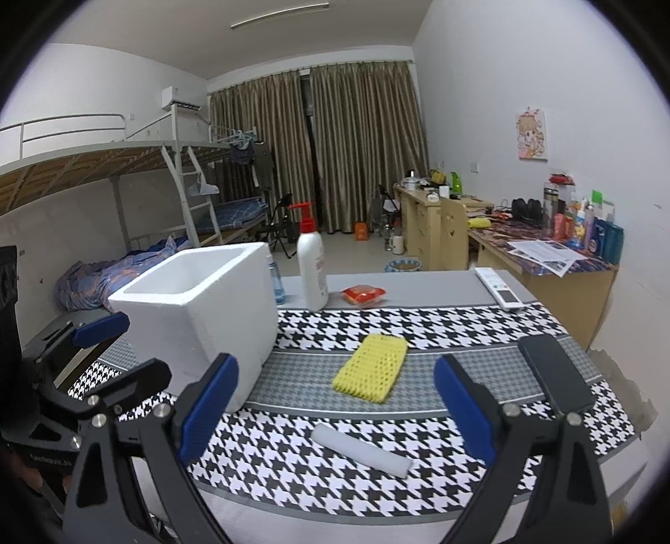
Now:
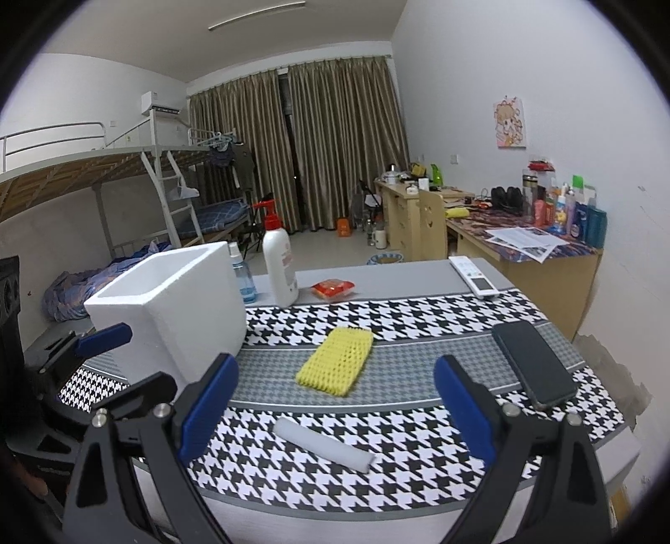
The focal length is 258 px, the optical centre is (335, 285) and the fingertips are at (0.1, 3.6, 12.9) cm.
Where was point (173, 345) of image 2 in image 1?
[210, 347]
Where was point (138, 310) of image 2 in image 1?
[175, 310]
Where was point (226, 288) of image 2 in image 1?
[261, 290]
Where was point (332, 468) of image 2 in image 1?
[371, 474]
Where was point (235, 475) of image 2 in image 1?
[270, 481]
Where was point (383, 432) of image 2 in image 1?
[419, 439]
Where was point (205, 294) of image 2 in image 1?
[243, 296]
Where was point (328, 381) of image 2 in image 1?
[365, 388]
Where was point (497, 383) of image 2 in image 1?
[523, 393]
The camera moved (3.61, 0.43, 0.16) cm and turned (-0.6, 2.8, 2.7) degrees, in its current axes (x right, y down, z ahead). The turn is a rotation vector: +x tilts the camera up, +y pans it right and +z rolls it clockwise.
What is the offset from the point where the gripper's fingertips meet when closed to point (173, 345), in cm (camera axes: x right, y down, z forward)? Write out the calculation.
In image 1: (210, 347)
Lens distortion: too large to triangulate
Depth by eye ≈ 22.5 cm
Right of the camera ≈ -17.1 cm
Down from the camera ≈ 6.3 cm
Offset = (right, down, depth) - fingertips = (-17.1, 6.3, 22.5) - (0.1, 3.6, 12.9) = (-17.2, 2.7, 9.6) cm
Would the fingertips close on that exact spot? no
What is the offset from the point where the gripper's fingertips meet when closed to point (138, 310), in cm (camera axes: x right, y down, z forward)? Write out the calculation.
In image 1: (175, 310)
Lens distortion: too large to triangulate
Depth by eye ≈ 19.6 cm
Right of the camera ≈ -19.3 cm
Down from the camera ≈ 2.5 cm
Offset = (right, down, depth) - fingertips = (-19.3, 2.5, 19.6) - (0.1, 3.6, 12.9) = (-19.4, -1.1, 6.7) cm
Would the fingertips close on that exact spot? no
